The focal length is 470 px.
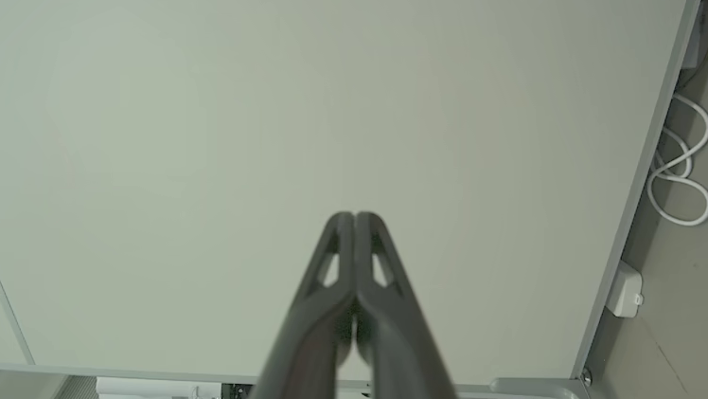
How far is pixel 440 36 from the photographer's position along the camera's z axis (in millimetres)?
661

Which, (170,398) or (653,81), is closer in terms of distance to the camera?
(653,81)

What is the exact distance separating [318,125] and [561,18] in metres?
0.385

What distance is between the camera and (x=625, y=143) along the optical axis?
727 mm

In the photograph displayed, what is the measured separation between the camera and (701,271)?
69.9cm

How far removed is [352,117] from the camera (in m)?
0.722

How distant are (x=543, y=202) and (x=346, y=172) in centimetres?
33.8

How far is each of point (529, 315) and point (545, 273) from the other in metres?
0.102

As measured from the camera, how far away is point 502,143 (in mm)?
734

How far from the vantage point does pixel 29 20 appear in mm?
659

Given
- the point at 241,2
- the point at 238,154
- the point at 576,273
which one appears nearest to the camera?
the point at 241,2

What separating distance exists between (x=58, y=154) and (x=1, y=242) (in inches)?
9.56

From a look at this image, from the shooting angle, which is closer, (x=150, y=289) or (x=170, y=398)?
(x=150, y=289)

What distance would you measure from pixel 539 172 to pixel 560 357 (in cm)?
44.1

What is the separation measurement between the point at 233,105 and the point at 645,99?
631 millimetres

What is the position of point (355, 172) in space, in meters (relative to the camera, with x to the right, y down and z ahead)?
(0.002, -0.044, 0.766)

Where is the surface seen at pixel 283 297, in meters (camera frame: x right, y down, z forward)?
(-0.137, 0.188, 0.893)

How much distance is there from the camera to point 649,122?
2.328 feet

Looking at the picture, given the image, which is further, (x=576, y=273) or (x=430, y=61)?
(x=576, y=273)

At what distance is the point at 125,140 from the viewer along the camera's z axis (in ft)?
2.448

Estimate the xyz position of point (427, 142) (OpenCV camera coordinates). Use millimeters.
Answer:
(116, -91, 738)

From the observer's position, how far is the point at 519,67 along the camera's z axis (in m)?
0.677

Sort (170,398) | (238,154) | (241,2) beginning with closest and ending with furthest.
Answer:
(241,2) → (238,154) → (170,398)
